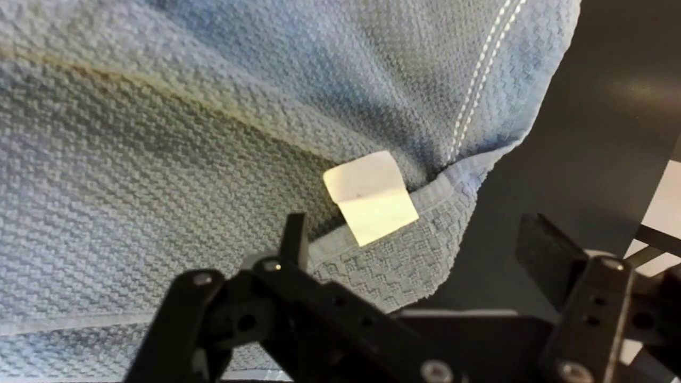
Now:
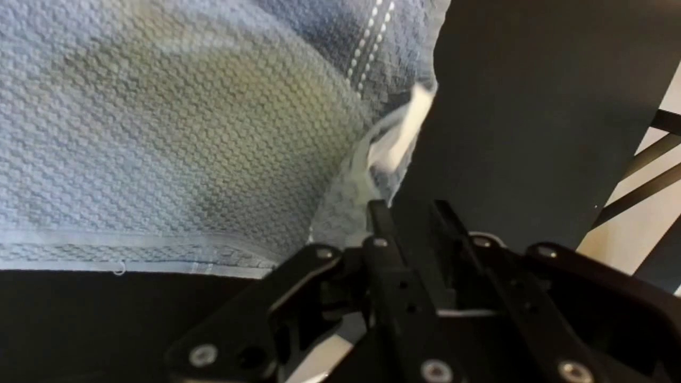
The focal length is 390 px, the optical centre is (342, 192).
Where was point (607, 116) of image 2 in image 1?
[602, 236]
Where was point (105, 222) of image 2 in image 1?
hidden
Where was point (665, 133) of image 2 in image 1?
[646, 245]
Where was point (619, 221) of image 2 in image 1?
hidden
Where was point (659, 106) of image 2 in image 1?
[642, 221]
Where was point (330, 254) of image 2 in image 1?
on the gripper
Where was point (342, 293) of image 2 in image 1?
on the gripper
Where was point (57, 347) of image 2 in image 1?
out of view
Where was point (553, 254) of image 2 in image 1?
on the gripper
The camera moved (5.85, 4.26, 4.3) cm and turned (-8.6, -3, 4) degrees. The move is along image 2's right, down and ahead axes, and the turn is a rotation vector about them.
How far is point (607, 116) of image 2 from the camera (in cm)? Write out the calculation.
In image 1: (602, 236)
Lens distortion: small
Corrected for the turn = (602, 236) rotated by (8.6, 3, -4) degrees = (632, 158)
Parallax in y = 158 - 116 = 42 px
Pixels from centre = 158 - 192 = -34 px
Depth = (focal length * move down - pixels from centre * move ahead) / parallax = (390 * 4.26 - (-34) * 4.3) / 42 = (1661.4 - (-146.2)) / 42 = 1807.6 / 42 = 43.0 cm
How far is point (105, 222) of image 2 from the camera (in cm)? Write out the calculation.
In image 1: hidden, so can't triangulate
Depth: about 18.0 cm
